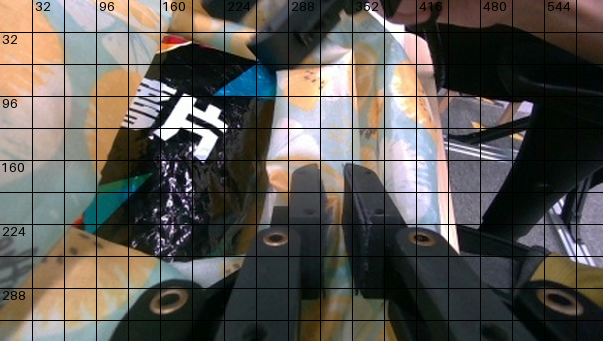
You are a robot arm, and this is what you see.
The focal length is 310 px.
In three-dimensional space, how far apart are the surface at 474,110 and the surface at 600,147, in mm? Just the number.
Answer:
1321
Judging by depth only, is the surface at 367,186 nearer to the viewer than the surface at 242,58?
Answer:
yes
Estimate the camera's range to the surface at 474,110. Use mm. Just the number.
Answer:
1491
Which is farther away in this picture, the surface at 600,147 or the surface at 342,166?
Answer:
surface at 600,147
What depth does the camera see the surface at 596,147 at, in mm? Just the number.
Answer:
315
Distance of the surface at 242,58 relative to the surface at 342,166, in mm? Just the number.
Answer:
88
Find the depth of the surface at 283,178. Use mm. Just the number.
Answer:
98
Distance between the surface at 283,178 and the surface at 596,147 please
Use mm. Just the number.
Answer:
378
